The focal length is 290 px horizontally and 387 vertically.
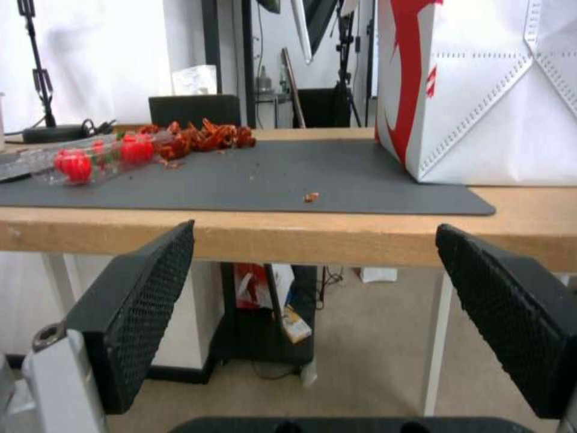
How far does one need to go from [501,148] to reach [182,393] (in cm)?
119.6

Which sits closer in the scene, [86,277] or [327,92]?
[86,277]

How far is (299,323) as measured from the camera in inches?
50.38

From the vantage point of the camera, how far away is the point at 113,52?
858mm

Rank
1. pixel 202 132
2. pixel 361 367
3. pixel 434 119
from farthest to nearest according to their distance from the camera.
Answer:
pixel 361 367 → pixel 202 132 → pixel 434 119

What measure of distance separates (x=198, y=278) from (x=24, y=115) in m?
0.711

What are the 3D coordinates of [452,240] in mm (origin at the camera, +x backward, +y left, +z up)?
(-111, -62, -7)

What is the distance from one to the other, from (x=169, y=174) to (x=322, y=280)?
1391 mm

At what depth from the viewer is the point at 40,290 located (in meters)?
1.120

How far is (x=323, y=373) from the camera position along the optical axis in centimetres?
118.5

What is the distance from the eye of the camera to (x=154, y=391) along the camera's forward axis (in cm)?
114.1

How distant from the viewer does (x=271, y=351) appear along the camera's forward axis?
1197 mm

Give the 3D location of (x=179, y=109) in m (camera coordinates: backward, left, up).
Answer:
(-0.790, 0.303, 0.220)

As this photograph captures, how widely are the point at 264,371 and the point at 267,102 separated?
1.277 metres

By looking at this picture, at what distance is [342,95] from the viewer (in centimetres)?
207.7

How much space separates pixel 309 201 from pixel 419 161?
128mm

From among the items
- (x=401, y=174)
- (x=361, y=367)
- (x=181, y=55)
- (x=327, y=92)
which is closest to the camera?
(x=401, y=174)

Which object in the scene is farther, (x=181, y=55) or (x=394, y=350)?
(x=394, y=350)

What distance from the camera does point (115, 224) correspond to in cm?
25.8

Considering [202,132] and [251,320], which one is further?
[251,320]

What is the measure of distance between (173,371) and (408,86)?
1.184 metres

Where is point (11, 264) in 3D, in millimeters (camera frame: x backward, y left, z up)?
(-1108, 1074, -138)

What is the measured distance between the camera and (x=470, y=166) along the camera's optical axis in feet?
0.996
